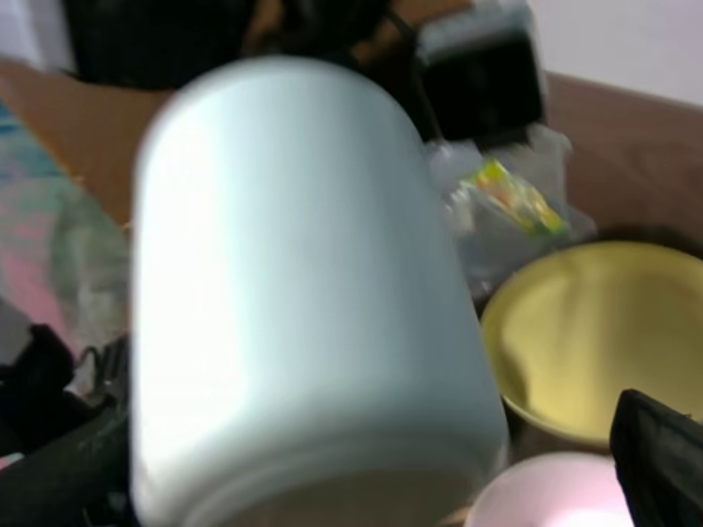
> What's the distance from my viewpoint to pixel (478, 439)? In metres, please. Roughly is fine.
0.08 m
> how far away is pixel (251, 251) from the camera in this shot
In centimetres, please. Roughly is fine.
8 cm
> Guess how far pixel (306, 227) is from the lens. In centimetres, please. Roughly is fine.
8 cm
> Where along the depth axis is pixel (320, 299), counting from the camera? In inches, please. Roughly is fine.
3 in
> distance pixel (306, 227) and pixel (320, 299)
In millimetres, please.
15 mm
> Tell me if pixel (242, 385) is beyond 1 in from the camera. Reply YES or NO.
YES
